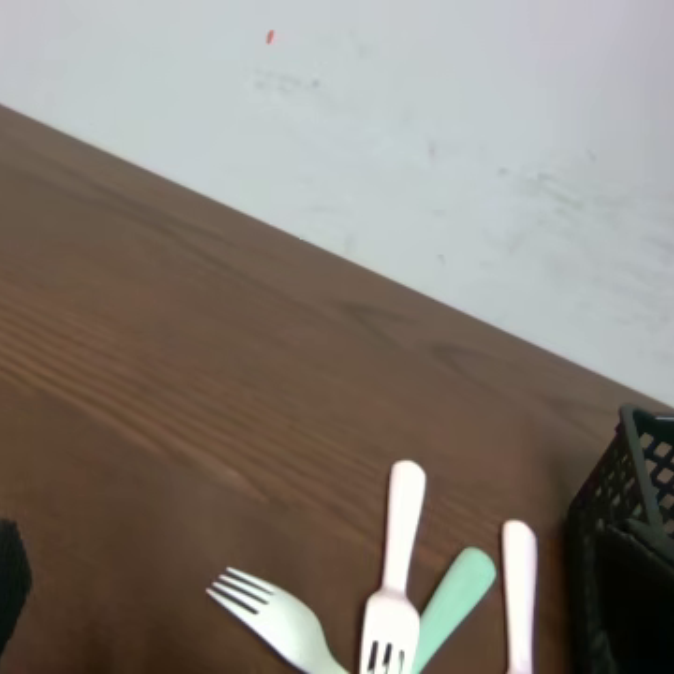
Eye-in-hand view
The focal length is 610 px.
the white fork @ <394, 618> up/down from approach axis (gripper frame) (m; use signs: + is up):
-0.185
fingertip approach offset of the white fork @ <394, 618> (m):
0.138
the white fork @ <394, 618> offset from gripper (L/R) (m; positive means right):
0.045
